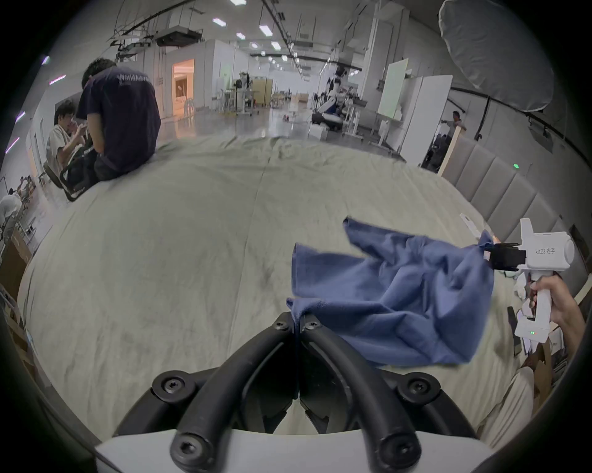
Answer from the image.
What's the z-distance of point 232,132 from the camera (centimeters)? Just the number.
271
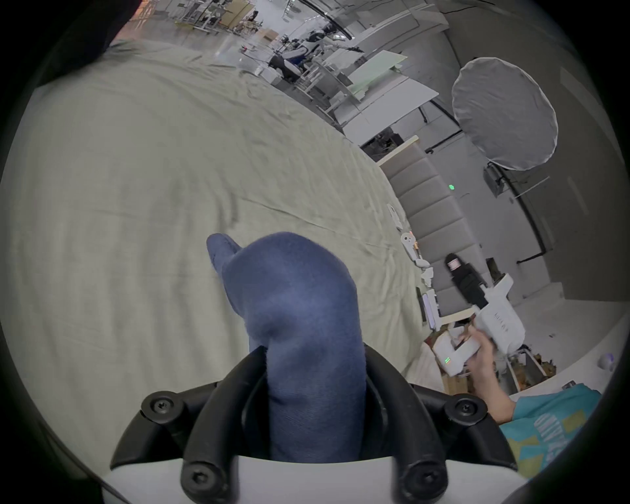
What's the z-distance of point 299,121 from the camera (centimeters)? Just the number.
58
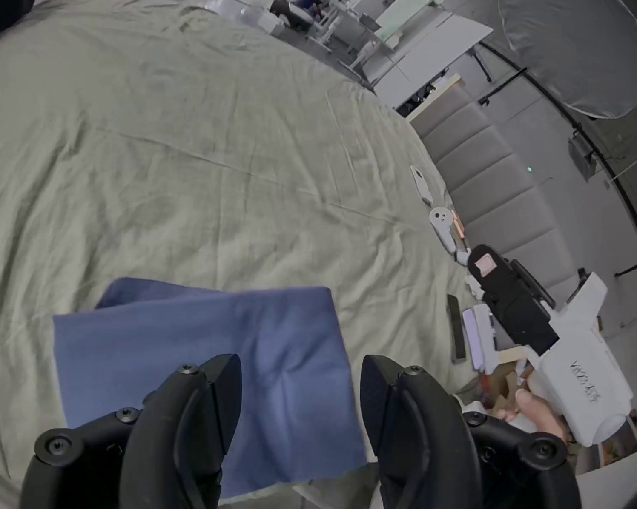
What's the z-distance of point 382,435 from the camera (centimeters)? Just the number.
8
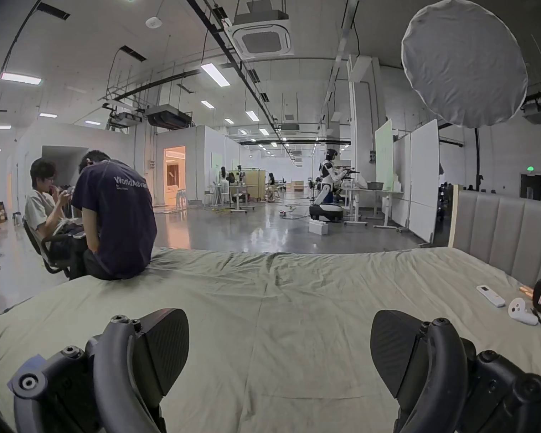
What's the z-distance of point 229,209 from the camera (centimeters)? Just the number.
574
